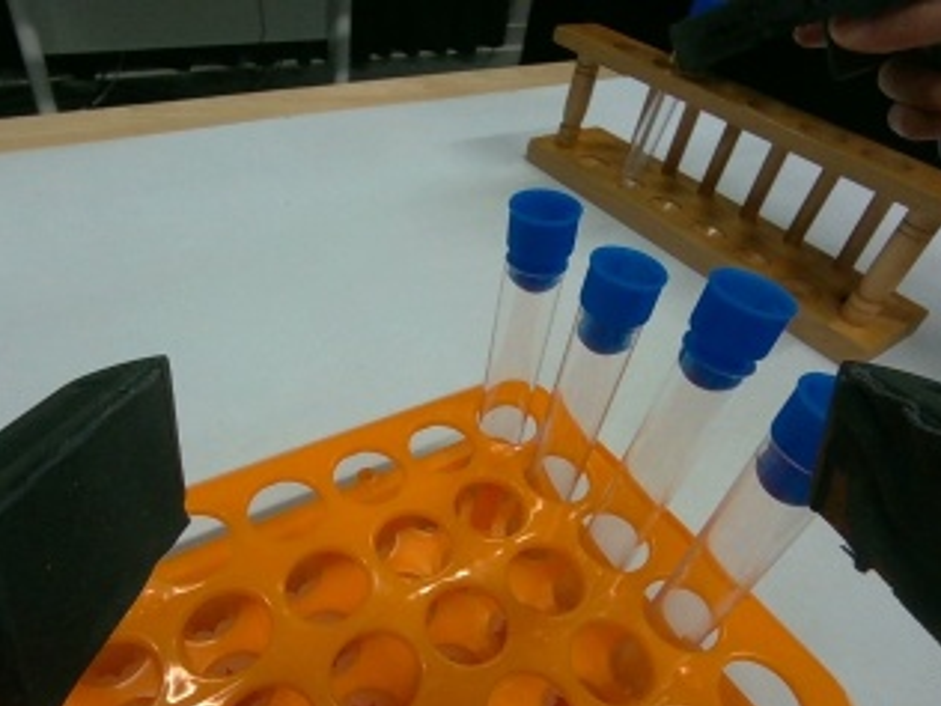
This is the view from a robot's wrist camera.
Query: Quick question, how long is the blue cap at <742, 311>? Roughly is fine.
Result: 1 inch.
